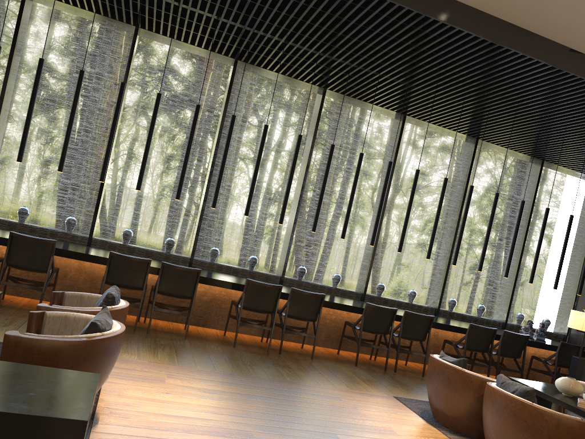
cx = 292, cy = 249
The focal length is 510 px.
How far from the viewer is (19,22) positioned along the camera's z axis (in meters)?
6.95

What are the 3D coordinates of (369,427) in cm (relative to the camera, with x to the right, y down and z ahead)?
(64, 148, 420)

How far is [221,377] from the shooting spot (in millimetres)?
4663

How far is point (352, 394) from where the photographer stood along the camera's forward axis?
200 inches

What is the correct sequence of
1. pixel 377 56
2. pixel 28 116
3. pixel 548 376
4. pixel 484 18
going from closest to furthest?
1. pixel 484 18
2. pixel 28 116
3. pixel 377 56
4. pixel 548 376

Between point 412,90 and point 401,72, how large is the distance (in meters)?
0.61

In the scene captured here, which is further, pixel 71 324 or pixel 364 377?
pixel 364 377

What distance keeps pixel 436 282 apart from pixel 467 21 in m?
4.94

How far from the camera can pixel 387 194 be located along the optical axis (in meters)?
8.69

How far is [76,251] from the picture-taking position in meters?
5.93

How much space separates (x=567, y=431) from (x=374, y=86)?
18.4 ft

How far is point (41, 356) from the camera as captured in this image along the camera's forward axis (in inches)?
105

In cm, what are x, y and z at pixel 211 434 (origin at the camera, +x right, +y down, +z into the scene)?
(-53, 122, 334)

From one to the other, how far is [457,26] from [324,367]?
4033mm

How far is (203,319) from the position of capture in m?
6.75

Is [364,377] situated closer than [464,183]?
Yes

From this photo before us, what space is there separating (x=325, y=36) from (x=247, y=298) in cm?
335

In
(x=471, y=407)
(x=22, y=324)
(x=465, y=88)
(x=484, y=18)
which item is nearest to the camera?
(x=471, y=407)

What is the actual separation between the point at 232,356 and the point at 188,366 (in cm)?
83

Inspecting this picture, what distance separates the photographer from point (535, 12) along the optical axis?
16.9 feet

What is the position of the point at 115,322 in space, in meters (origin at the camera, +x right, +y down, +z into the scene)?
(-1.14, 0.47, 3.25)

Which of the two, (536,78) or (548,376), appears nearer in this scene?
(536,78)

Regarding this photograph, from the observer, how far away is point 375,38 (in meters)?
6.06
